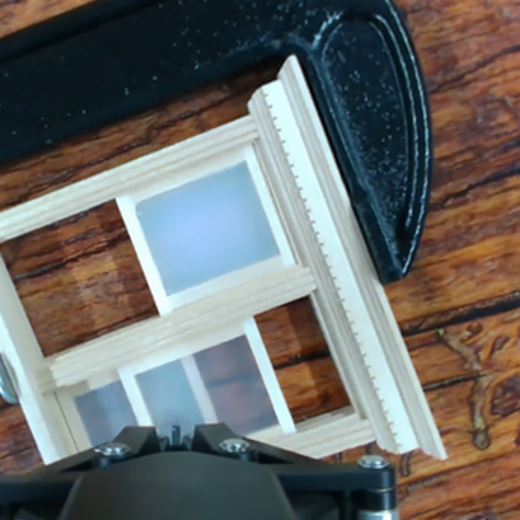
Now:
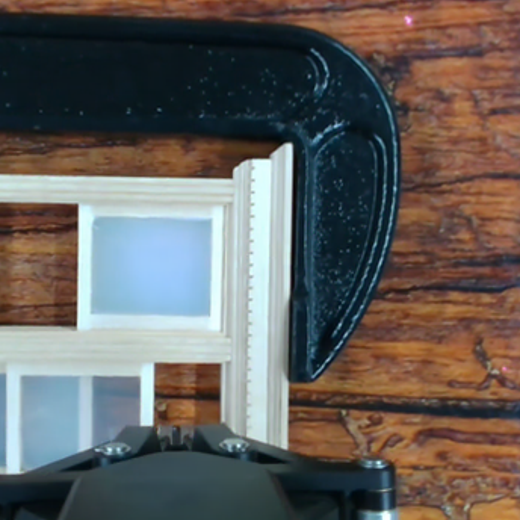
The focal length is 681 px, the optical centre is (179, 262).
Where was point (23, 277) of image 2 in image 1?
[88, 303]
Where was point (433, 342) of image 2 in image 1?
[507, 233]
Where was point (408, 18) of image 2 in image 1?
out of view
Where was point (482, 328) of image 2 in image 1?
out of view
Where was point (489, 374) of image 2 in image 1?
out of view
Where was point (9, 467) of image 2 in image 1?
hidden
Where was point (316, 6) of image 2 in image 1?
out of view
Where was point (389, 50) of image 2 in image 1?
out of view
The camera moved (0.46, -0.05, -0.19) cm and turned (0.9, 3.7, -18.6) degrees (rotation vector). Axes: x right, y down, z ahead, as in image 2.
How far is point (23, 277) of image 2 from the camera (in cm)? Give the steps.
Match in image 1: (88, 303)
Lens distortion: small
Without the rotation = (88, 303) rotated by (-0.9, -3.7, 18.6) degrees = (33, 275)
Shift in x = 33 - 23 = 10 px
Pixels from centre = 33 - 179 = -146 px
Depth = (focal length · move right - pixels from centre · move ahead) / shift = (681 · 0.46 - (-146) · (-0.19)) / 10 = (313.26 - 27.74) / 10 = 285.52 / 10 = 28.6 cm
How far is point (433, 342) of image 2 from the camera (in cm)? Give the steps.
Match in image 1: (507, 233)
Lens distortion: small
Without the rotation = (507, 233) rotated by (-0.9, -3.7, 18.6) degrees = (446, 340)
Shift in x = 446 - 433 = 13 px
Pixels from centre = 446 - 179 = 267 px
Depth = (focal length · move right - pixels from centre · move ahead) / shift = (681 · 0.46 - 267 · (-0.19)) / 13 = (313.26 - (-50.73)) / 13 = 363.99 / 13 = 28.0 cm
